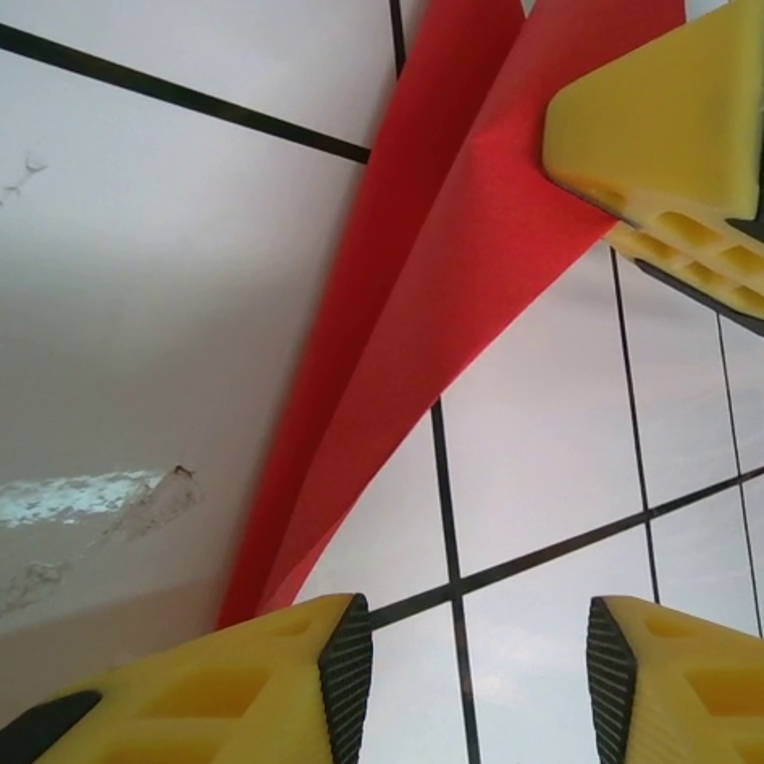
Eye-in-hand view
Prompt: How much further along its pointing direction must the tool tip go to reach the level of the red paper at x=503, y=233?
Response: Approximately 4.3 centimeters

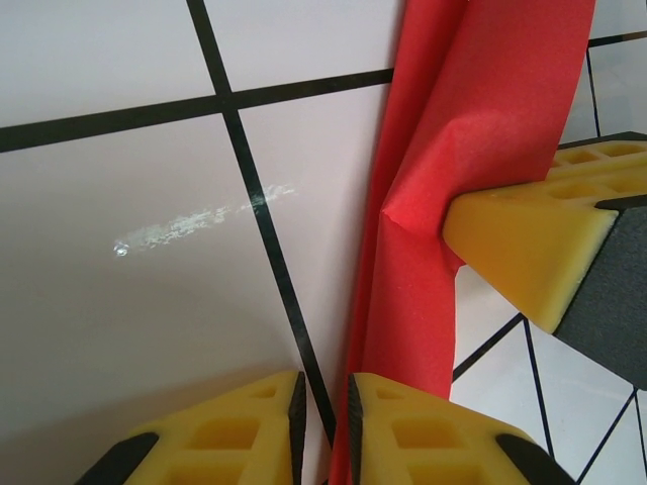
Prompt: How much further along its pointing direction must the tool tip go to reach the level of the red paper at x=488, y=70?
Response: Approximately 4.9 centimeters

